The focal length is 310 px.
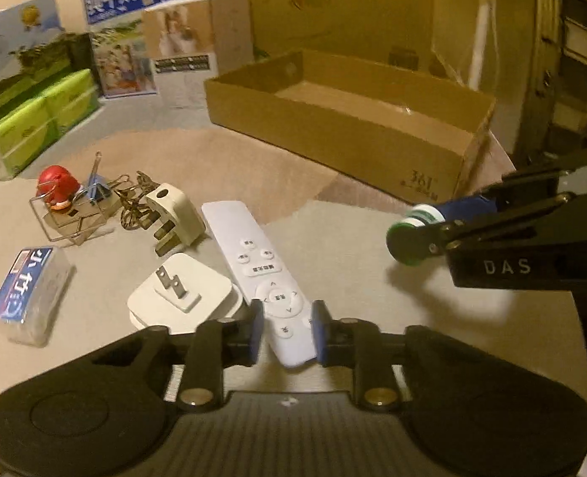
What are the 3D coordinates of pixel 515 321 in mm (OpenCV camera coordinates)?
(163, 62, 182)

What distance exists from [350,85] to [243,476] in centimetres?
51.8

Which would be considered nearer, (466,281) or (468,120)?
(466,281)

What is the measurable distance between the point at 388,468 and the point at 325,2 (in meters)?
0.559

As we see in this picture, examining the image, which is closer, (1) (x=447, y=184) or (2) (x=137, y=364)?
(2) (x=137, y=364)

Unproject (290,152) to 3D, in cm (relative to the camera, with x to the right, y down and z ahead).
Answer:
(-0.4, -9.6, 34.2)

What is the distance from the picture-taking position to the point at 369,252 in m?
0.237

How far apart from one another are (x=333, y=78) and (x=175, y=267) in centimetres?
42.4

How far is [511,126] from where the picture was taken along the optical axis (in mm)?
865

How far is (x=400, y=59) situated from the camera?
1.470ft

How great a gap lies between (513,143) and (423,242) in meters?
1.110

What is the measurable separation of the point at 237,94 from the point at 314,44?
9.16 inches

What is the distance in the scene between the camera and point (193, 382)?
0.066 m

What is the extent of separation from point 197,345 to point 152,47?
49.7cm

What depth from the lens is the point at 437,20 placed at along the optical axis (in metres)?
0.800

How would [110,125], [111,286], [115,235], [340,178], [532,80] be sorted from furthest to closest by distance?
[532,80], [110,125], [340,178], [115,235], [111,286]

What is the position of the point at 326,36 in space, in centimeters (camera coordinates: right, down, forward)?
(5.7, -34.1, 45.0)

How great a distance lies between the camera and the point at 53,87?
41.2 cm

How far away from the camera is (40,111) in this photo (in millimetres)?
379

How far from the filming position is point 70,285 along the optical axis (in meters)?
0.217

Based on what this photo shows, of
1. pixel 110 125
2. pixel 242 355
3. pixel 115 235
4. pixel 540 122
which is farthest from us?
pixel 540 122

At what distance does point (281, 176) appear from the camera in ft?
1.020

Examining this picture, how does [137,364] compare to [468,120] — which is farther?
[468,120]
